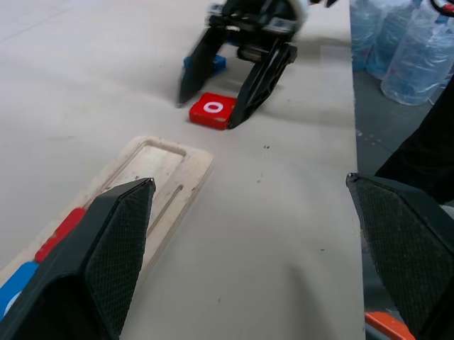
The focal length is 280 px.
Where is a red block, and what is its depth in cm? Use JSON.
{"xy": [211, 111], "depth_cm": 21.4}
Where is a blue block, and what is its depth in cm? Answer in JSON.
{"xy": [18, 281], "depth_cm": 12.3}
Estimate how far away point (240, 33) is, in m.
0.226
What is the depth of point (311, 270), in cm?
13.8
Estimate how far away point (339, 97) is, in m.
0.247
